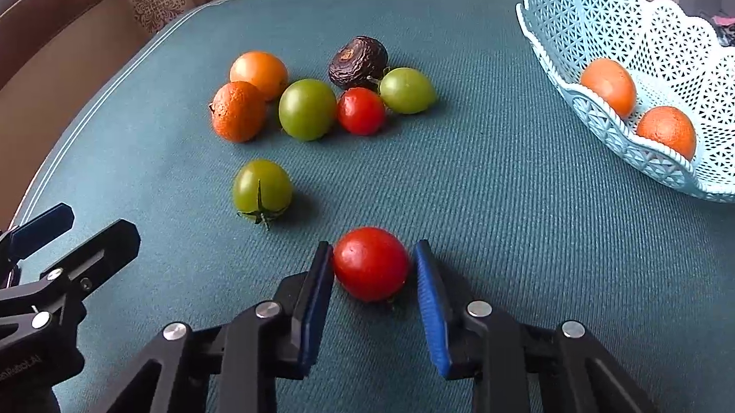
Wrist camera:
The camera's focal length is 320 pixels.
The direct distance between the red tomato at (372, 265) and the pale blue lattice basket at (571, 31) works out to 22.1 centimetres.
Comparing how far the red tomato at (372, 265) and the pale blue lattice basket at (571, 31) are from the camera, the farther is the pale blue lattice basket.
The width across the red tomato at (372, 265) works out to 2.7 centimetres.
